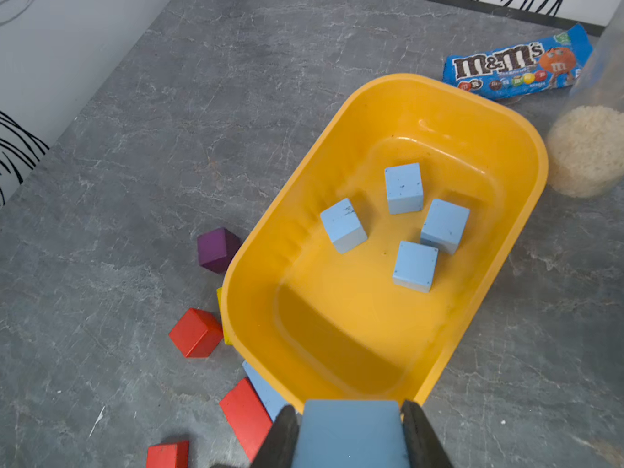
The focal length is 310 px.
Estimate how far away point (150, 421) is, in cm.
27.9
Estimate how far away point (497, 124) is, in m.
0.233
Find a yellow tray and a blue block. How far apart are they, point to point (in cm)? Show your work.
Yellow tray: pixel (337, 333), depth ≈ 26.4 cm
Blue block: pixel (404, 186), depth ≈ 25.8 cm
Difference across the image ≈ 13.0 cm
Depth difference = 26.4 − 25.8 = 0.6 cm
Distance = √(difference across the image² + depth difference²) = √(13.0² + 0.6²) = 13.0 cm
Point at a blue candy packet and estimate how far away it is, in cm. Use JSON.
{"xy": [541, 65], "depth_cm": 28.9}
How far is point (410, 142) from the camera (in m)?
0.302
